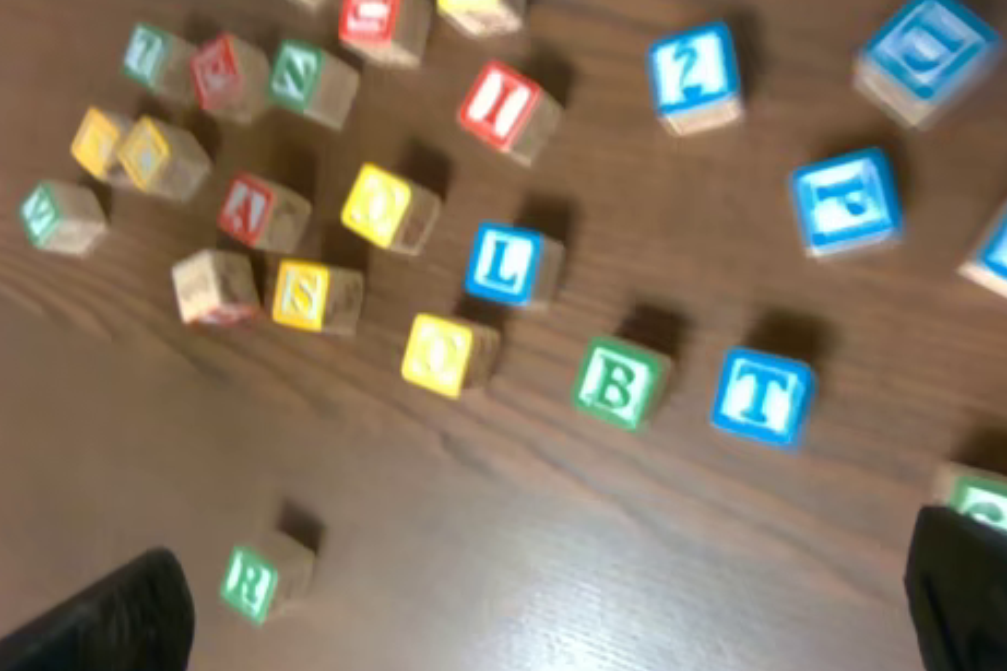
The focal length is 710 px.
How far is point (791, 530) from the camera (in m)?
0.282
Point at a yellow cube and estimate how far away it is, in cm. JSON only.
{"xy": [451, 350], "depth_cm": 30.8}
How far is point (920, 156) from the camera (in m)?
0.266
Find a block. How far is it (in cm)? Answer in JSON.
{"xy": [931, 53], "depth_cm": 23.8}
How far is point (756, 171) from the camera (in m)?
0.290
